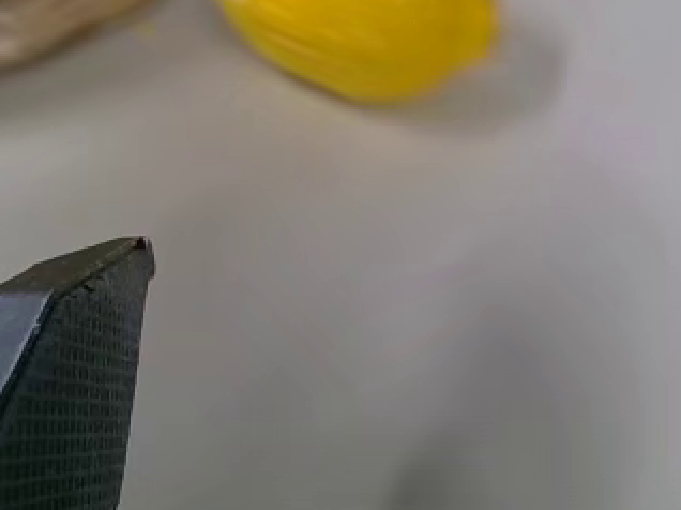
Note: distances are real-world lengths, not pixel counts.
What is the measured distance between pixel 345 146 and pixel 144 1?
7.4cm

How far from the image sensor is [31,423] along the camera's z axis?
6.8 centimetres

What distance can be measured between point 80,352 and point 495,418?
0.088 meters

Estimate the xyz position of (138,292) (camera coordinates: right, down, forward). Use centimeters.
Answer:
(-2.4, 0.4, 10.0)

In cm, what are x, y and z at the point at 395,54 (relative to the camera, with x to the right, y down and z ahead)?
(1.2, -4.5, 18.9)

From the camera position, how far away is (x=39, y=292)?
2.99 inches

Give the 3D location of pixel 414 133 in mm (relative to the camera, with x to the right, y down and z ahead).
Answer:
(18, -30, 207)

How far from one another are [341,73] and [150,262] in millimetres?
104

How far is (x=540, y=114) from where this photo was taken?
0.210 meters

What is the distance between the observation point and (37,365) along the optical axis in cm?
6.9

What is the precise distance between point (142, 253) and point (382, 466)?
0.204 ft

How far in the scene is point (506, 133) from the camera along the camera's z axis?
0.673 ft

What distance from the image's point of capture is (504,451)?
0.144 metres

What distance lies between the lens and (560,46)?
0.229m

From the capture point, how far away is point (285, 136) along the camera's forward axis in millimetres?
210

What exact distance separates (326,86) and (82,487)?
0.144 meters

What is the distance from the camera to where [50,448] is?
0.231 ft
